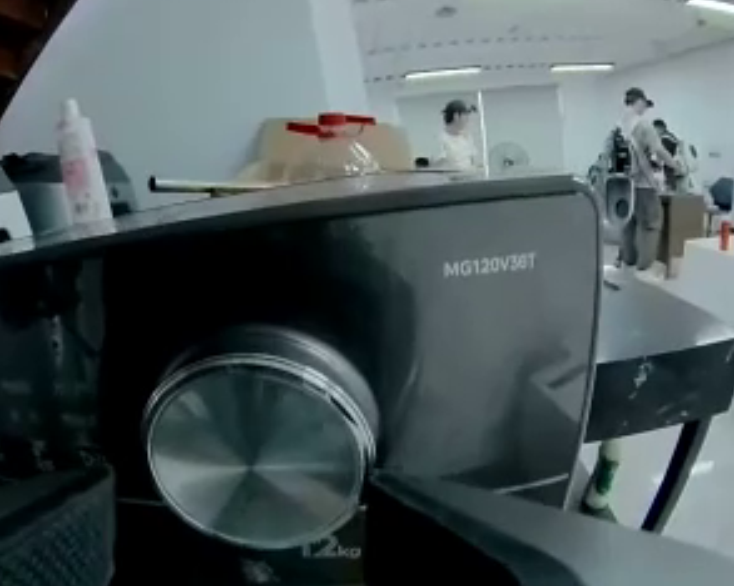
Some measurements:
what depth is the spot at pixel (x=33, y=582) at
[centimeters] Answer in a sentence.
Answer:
It's roughly 4.3 centimetres from the lens.
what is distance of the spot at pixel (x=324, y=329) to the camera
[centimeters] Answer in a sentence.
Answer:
That's 10.4 centimetres.
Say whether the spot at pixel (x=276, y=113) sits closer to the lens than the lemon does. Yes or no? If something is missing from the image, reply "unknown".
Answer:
unknown
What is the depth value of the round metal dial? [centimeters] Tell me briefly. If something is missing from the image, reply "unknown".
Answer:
About 9.0 centimetres from the camera.
